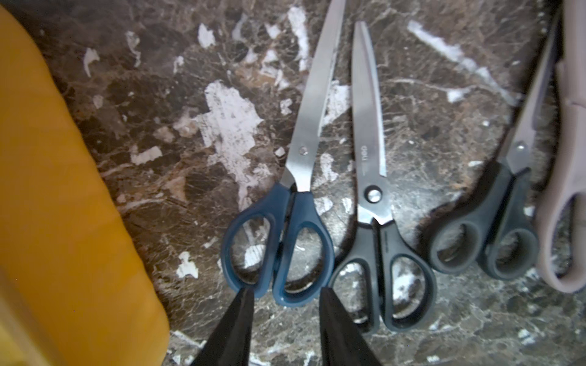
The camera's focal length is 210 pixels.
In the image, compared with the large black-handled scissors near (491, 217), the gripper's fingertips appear lower.
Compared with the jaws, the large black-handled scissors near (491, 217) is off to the right.
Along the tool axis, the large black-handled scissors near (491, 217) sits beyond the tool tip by 1.3in.
